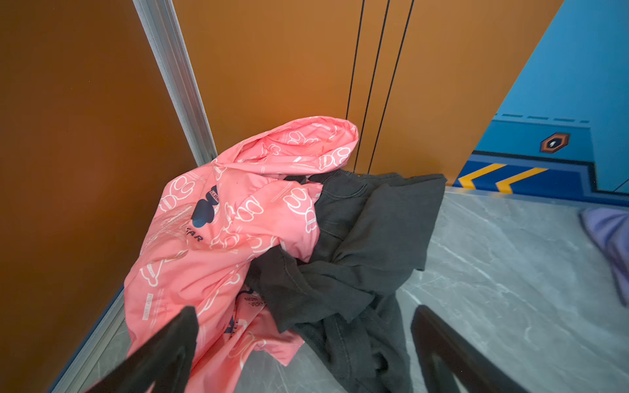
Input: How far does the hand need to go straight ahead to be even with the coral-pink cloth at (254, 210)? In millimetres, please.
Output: 182
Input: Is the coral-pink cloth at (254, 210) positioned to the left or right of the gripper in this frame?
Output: left
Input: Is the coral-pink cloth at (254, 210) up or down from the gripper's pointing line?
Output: down
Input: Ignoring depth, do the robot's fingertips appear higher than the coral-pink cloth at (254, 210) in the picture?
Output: no
